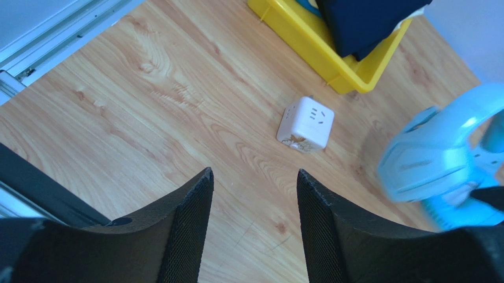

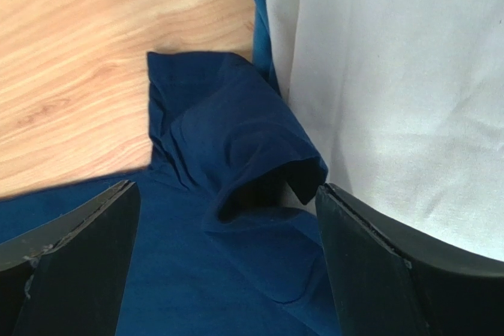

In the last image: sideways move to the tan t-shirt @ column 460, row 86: 4.5 in right
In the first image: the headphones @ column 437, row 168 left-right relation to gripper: Right
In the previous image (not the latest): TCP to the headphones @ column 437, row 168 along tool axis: 3.7 in
